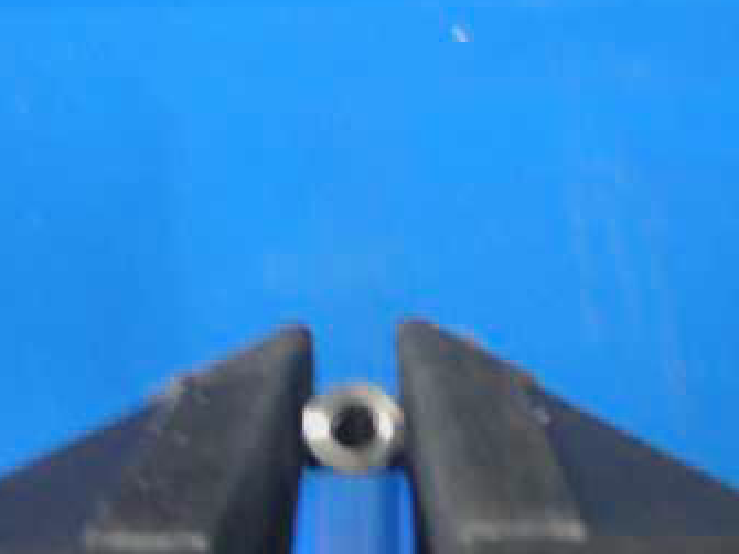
Tell me the distance from the viewpoint to pixel <629, 389>. Round it. Tell me briefly.
Answer:
0.26 m, roughly.
Give me the range from the camera to pixel <23, 290>. Round it. Tell me briefly.
Answer:
Looks like 0.26 m.
Which one is more distant from the lens: pixel <667, 45> or pixel <232, 420>? Tell me briefly.
Answer:
The farther one is pixel <667, 45>.
